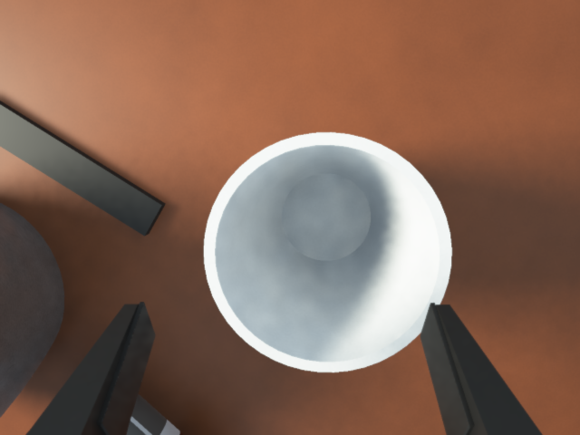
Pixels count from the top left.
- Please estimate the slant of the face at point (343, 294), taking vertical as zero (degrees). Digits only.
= 13
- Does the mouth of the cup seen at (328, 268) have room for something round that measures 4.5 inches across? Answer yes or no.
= No
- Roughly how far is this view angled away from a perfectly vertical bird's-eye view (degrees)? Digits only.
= 11
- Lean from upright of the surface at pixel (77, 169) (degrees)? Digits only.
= 90
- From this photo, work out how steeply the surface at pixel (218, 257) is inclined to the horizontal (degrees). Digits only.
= 87
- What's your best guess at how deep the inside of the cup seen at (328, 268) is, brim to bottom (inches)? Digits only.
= 3.0
